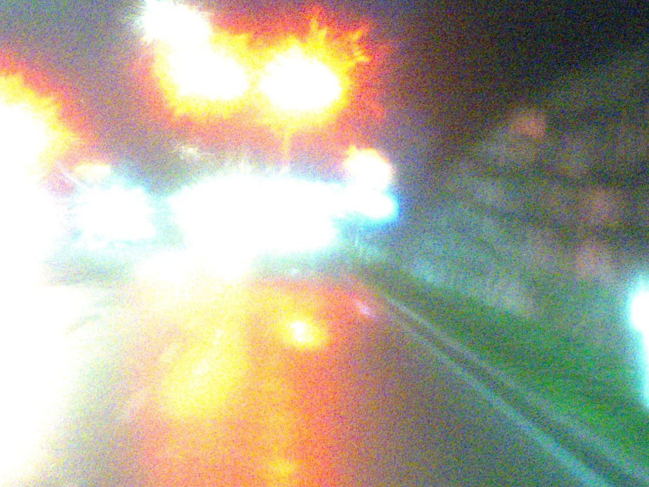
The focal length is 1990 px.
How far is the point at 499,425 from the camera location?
15137 mm

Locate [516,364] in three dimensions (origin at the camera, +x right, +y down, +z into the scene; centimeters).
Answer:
(196, 122, 2023)

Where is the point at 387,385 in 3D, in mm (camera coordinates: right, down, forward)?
(573, 1293, 18233)

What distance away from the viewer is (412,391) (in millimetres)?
18274

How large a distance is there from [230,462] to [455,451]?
1561mm

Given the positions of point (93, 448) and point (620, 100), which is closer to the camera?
point (93, 448)

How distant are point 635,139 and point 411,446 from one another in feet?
24.3

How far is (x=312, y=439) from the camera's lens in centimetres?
1398

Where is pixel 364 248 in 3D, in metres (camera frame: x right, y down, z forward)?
(1.37, 0.17, 69.18)

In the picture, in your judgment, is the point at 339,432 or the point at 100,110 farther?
the point at 100,110

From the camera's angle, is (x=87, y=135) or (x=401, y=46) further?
(x=87, y=135)

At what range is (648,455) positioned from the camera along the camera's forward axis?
1224 centimetres

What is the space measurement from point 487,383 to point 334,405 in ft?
10.1

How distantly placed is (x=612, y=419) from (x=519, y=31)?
37.5 m

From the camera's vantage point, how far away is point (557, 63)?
51.9 meters

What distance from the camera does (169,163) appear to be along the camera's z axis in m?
78.7

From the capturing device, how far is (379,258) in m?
69.2

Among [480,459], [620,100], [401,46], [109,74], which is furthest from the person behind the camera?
[109,74]

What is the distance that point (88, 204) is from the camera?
3085 inches

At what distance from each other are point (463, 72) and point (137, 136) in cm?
1553

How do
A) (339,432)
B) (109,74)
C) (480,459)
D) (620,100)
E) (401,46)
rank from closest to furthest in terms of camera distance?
(480,459), (339,432), (620,100), (401,46), (109,74)

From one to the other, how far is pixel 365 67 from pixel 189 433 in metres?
55.7

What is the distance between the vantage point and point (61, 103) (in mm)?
78072
